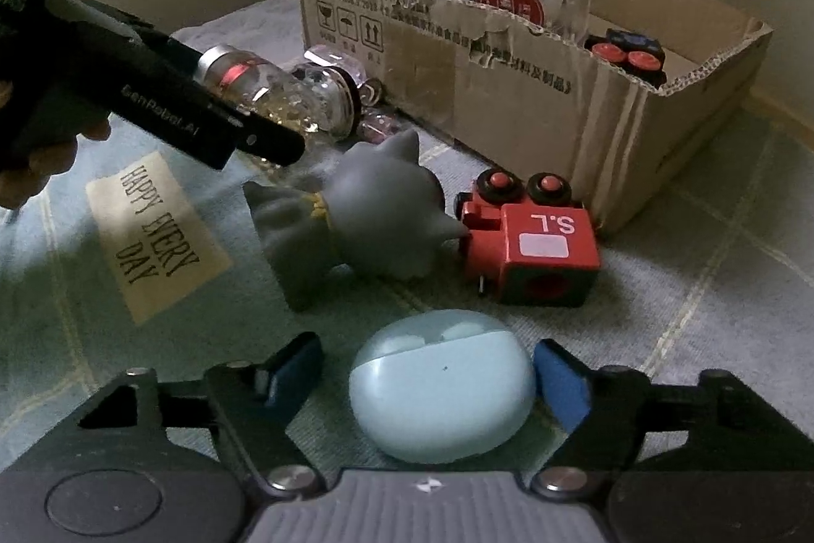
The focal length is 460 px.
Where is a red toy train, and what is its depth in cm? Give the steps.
Pixel: (531, 240)
Opposite edges: (466, 237), (594, 237)
Span in pixels = 594 - 466 = 128 px
Real span ≈ 4.8 cm
Depth = focal length × real span / span in pixels = 460 × 4.8 / 128 = 17.2 cm
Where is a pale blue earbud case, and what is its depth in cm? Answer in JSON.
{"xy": [442, 389], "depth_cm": 12.0}
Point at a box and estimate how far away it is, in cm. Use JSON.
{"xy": [599, 104], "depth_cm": 15.7}
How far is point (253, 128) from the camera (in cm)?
18.3
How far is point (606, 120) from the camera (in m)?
0.158
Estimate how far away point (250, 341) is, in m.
0.163
